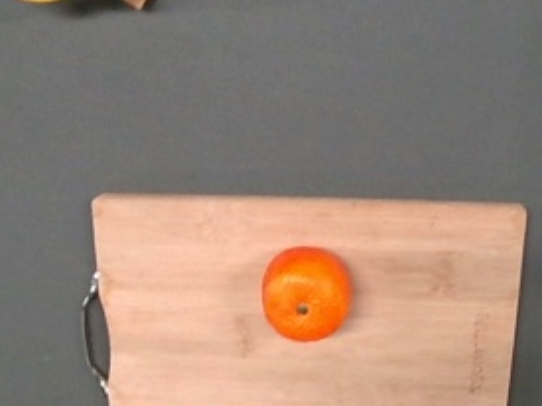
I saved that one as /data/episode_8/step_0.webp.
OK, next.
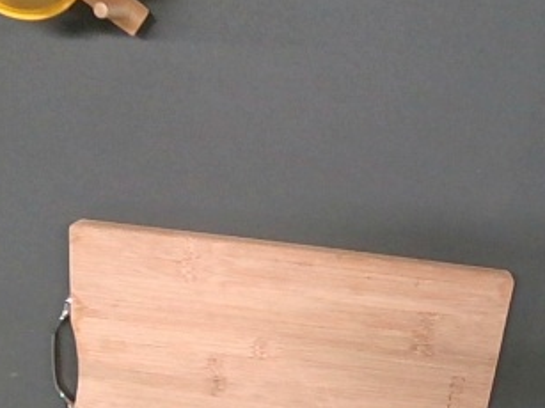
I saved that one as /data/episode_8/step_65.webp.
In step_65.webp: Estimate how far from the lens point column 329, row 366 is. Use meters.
approx. 0.519 m
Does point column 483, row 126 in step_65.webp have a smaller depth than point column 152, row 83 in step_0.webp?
yes
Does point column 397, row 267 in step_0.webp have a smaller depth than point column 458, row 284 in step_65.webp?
no
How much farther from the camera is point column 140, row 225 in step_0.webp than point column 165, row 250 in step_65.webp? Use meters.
0.084 m
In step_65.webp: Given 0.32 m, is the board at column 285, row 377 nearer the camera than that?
no
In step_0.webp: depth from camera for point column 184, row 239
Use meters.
approx. 0.598 m
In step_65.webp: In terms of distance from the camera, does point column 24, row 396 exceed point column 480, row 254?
yes
